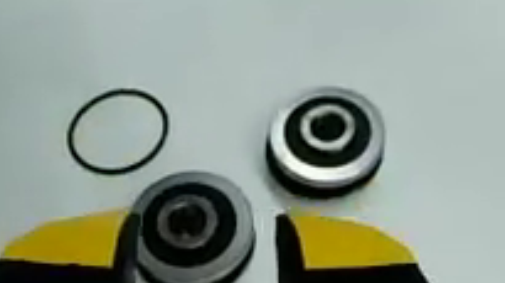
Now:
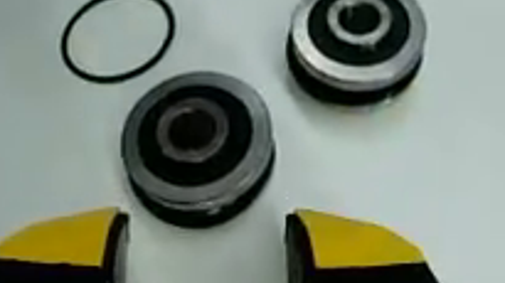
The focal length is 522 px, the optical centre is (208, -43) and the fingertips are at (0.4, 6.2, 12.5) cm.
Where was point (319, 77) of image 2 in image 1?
[293, 177]
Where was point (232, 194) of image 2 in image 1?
[220, 273]
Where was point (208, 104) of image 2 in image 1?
[199, 199]
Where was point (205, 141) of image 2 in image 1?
[197, 231]
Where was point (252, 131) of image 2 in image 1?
[236, 223]
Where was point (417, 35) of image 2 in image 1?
[378, 140]
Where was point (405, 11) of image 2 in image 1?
[367, 119]
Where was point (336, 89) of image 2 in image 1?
[308, 187]
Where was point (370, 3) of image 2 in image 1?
[337, 113]
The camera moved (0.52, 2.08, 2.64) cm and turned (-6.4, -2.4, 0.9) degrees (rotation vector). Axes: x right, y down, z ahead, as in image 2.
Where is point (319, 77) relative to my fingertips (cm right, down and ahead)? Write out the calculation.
Match in image 1: (293, 177)
Lens distortion: too large to triangulate
Estimated depth: about 14.6 cm
Right of the camera: about 3.2 cm
Down from the camera: about 3.5 cm
From the fingertips = (right, down, depth) - fingertips = (3.2, 3.5, 14.6) - (0.4, 6.2, 12.5) = (2.8, -2.7, 2.1) cm
Between the fingers? no
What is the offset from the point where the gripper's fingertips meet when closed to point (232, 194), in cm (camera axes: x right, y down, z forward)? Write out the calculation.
Match in image 1: (220, 273)
Lens distortion: significant, but it mostly cancels in the depth
With the camera's turn undone = (220, 273) rotated by (6.4, 2.4, -0.9) degrees = (245, 198)
Parallax in x = 245 - 232 = 13 px
Pixels from centre = 245 - 208 = 37 px
Depth = (focal length * move right - pixels from centre * move ahead) / parallax = (522 * 0.52 - 37 * 2.64) / 13 = (271.44 - 97.68) / 13 = 173.76 / 13 = 13.4 cm
Right of the camera: about 0.6 cm
Down from the camera: about 6.5 cm
From the fingertips = (right, down, depth) - fingertips = (0.6, 6.5, 13.4) - (0.4, 6.2, 12.5) = (0.2, 0.3, 0.9) cm
Between the fingers? maybe
